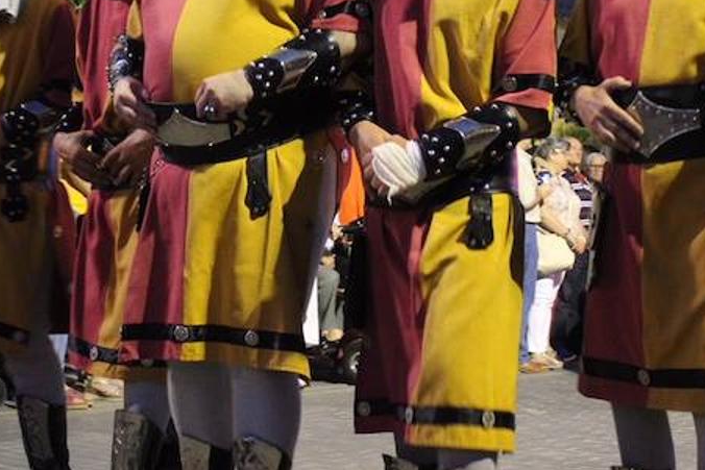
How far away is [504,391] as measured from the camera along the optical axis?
16.4 ft

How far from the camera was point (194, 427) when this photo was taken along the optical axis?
5.77 m

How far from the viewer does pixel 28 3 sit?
6.91 meters

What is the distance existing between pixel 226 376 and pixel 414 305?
0.94 m

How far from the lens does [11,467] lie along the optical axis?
8365 mm

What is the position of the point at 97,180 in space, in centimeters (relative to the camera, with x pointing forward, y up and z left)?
(652, 19, 89)

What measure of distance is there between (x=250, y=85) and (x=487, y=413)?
1161mm

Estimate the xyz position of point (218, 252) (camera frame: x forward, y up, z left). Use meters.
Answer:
(5.53, -0.05, 0.40)

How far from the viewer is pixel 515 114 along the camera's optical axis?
16.7ft

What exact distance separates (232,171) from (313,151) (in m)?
0.27

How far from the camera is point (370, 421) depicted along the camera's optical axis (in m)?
5.39

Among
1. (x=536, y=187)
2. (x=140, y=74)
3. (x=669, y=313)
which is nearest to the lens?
(x=669, y=313)

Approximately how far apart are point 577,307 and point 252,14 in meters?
1.39

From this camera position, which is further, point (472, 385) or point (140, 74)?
point (140, 74)

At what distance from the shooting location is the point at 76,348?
6.62 metres

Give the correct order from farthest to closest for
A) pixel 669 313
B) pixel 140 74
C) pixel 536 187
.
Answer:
pixel 536 187 > pixel 140 74 > pixel 669 313

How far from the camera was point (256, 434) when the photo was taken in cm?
551

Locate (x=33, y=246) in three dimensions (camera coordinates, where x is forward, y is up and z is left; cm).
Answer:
(695, -4, 118)

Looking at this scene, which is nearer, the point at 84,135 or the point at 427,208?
the point at 427,208

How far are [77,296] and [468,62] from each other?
2.09 metres

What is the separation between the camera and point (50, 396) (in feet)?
23.2

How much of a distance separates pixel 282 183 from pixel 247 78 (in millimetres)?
378

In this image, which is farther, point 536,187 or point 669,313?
point 536,187
